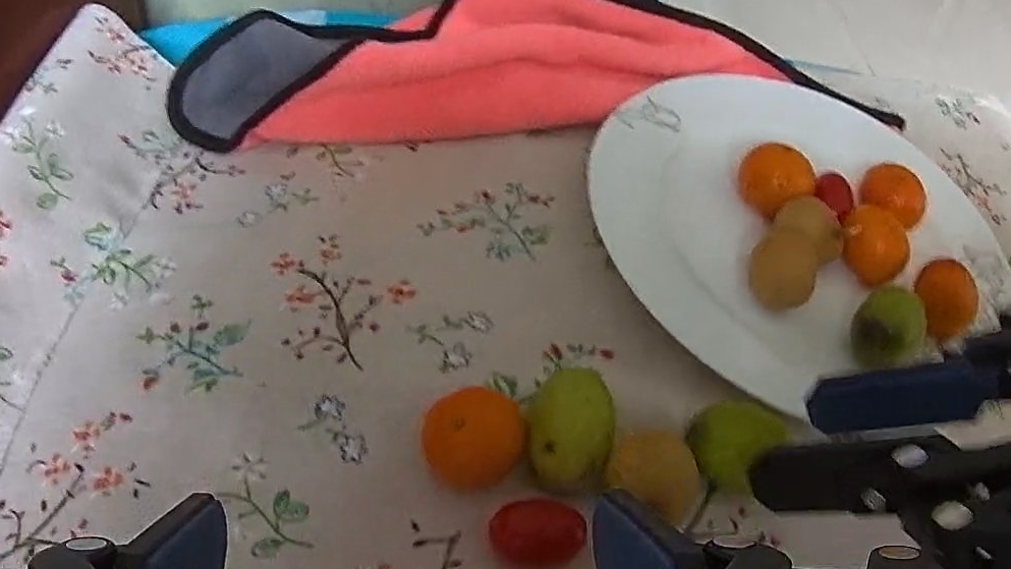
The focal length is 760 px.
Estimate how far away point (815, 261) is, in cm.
25.2
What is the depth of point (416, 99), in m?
0.320
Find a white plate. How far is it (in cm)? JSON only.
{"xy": [678, 232], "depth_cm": 28.4}
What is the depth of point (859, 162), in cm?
31.8
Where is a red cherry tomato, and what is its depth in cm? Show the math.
Location: (538, 531)
Opposite edges: (533, 497), (542, 566)
Size in the image = √((542 − 533)² + (566 − 497)²) = 70 px
Actual size ≈ 1.9 cm
Depth = focal length × actual size / size in the image = 760 × 1.9 / 70 = 20.6 cm
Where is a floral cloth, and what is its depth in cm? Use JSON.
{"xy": [130, 320], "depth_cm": 26.5}
